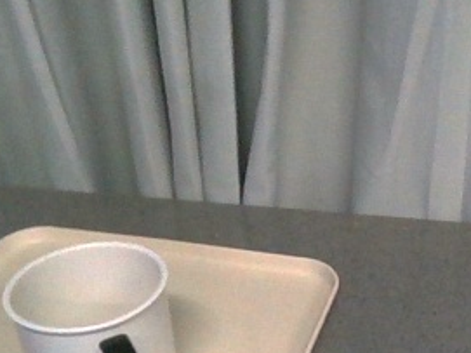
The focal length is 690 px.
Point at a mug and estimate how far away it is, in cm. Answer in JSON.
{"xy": [86, 306], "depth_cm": 46.2}
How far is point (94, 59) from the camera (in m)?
0.65
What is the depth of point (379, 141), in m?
0.61
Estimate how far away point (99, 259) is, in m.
0.45
